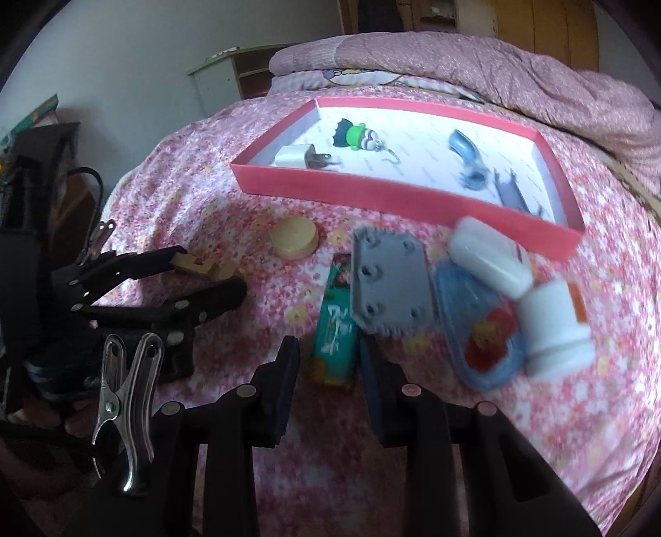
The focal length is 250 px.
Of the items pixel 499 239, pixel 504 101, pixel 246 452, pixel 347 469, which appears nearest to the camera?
pixel 246 452

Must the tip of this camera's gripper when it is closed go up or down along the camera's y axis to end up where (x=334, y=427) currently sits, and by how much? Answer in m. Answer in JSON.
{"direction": "down", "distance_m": 0.034}

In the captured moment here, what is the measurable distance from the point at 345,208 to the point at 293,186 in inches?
1.73

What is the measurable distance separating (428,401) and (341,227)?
0.425 feet

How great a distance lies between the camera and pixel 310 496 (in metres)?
0.085

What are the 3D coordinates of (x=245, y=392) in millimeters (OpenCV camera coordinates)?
(-29, 39, 76)

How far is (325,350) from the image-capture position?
0.386ft

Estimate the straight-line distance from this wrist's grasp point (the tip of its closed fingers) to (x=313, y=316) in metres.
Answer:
0.022

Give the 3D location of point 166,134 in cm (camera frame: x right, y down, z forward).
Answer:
(-97.6, -85.4, 108.8)

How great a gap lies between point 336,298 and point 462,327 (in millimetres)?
67

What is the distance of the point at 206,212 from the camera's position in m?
0.218

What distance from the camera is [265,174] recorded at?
0.610 ft

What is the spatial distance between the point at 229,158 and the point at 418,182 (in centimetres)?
23.2

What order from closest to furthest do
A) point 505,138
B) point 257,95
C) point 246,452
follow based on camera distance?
point 246,452
point 505,138
point 257,95

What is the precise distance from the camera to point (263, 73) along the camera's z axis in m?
1.131

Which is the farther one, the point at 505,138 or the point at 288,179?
the point at 505,138

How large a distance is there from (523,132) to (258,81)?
1531 mm

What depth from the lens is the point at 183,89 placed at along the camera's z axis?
1025 mm

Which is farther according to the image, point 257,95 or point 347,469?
point 257,95

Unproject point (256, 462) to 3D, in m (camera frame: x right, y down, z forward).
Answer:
(-0.037, 0.090, 0.097)

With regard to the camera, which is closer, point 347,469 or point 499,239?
point 347,469

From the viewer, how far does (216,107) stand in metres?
1.181

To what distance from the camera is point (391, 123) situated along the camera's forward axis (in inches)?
10.09

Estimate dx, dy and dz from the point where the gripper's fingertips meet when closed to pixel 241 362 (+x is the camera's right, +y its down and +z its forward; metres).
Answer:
(-0.051, 0.010, 0.000)

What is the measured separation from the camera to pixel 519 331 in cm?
10.1

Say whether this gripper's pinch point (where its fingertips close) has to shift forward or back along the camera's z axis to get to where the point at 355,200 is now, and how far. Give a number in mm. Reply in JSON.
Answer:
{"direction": "forward", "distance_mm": 46}

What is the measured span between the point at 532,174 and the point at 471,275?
17.2 centimetres
